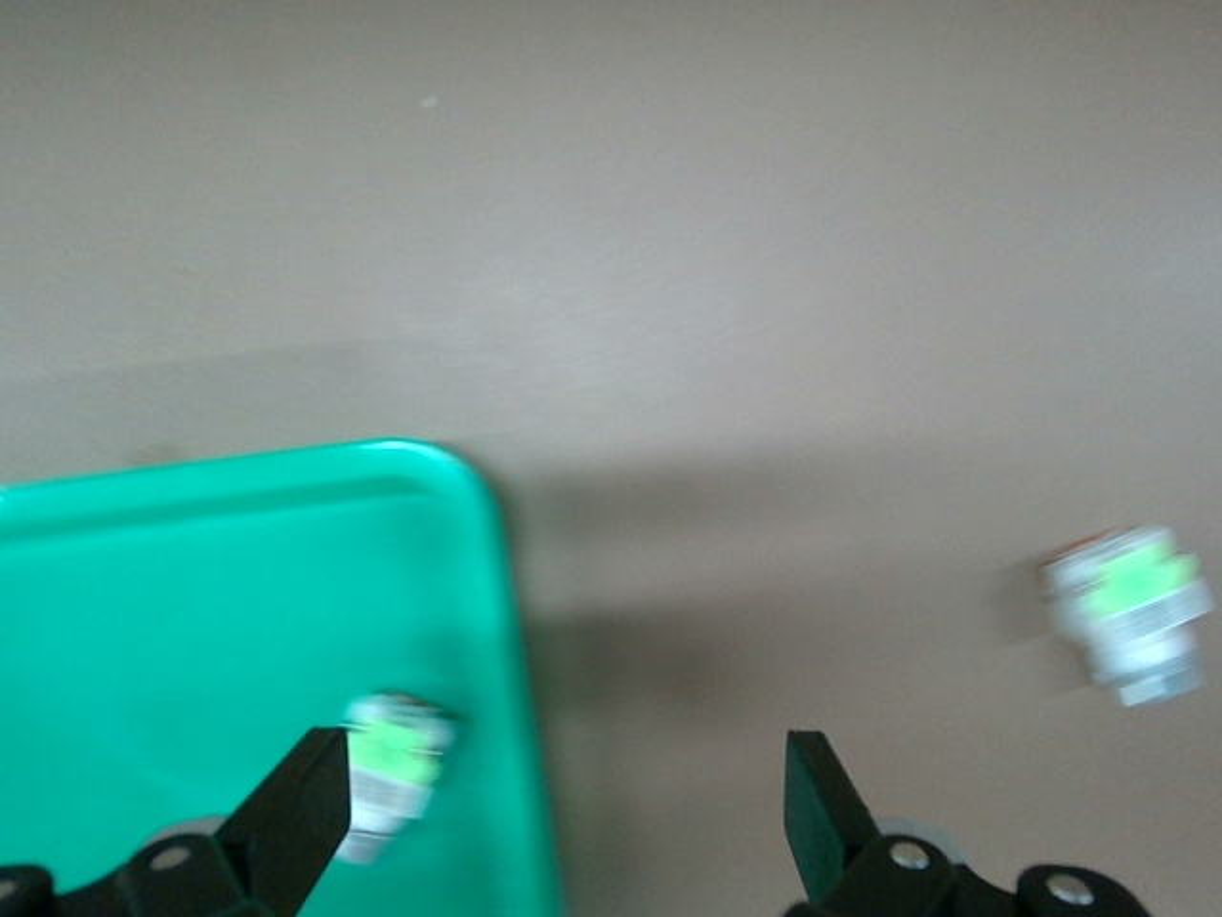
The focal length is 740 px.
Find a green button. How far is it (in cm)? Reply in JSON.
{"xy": [394, 767], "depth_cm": 30.5}
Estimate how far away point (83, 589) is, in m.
0.317
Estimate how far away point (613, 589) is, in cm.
32.0
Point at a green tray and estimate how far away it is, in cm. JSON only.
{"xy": [193, 595], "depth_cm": 31.7}
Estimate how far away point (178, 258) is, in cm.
30.4
